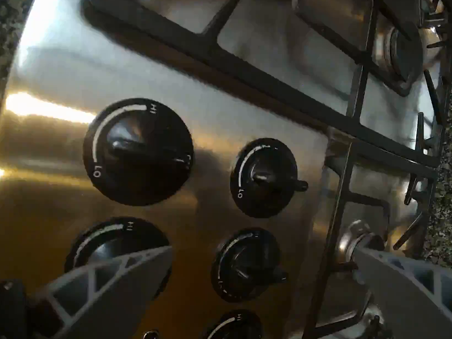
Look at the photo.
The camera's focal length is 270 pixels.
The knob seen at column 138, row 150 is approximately 68 mm in width.
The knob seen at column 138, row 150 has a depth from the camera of 143 mm.
